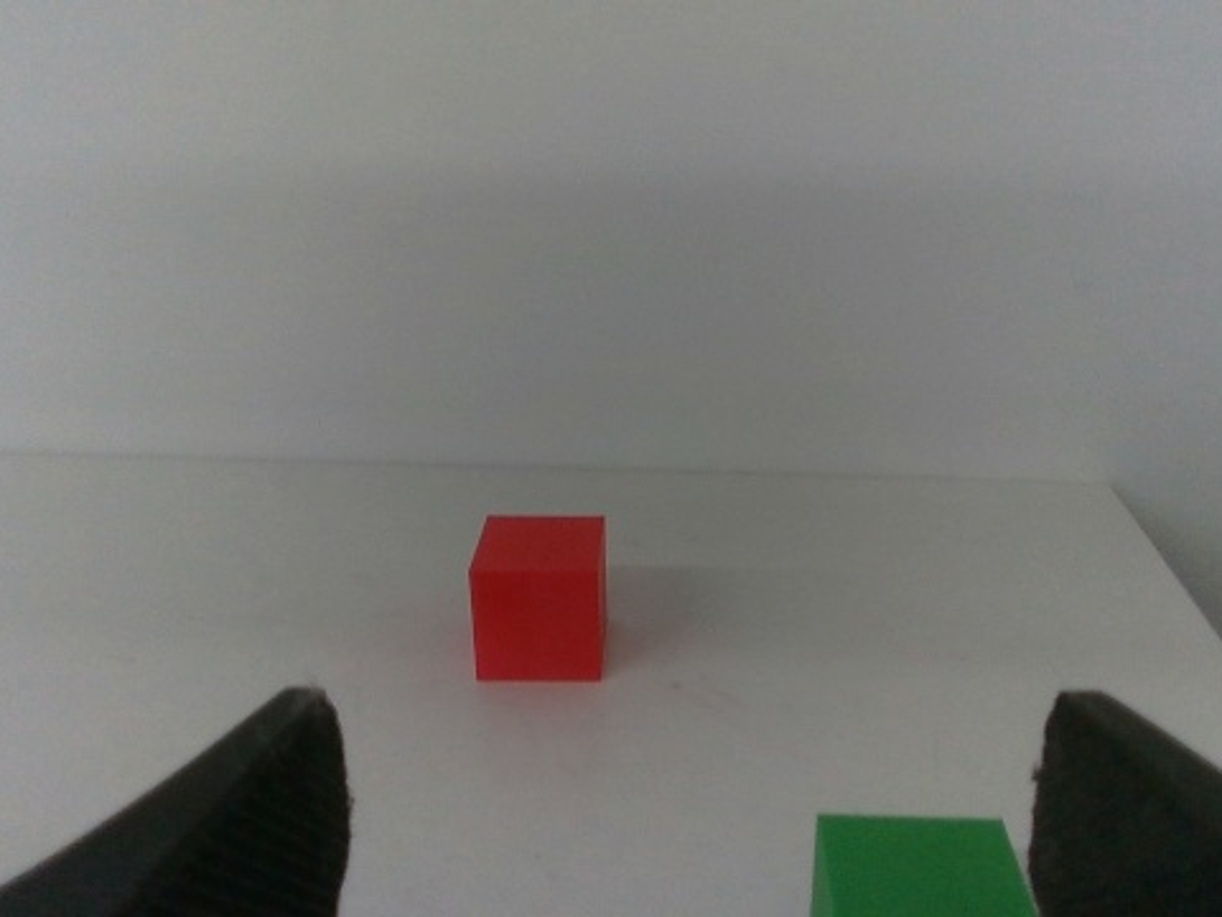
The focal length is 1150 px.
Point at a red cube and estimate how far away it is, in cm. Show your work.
Pixel: (538, 599)
Edge pixels: (537, 515), (537, 681)
Size in pixels = 681 - 515 = 166 px
Actual size: about 6.8 cm
Depth = focal length * actual size / size in pixels = 1150 * 6.8 / 166 = 47.1 cm
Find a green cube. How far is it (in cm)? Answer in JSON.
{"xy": [915, 864], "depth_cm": 28.1}
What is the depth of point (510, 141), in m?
0.587
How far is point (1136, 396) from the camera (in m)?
0.614
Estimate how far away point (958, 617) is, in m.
0.503
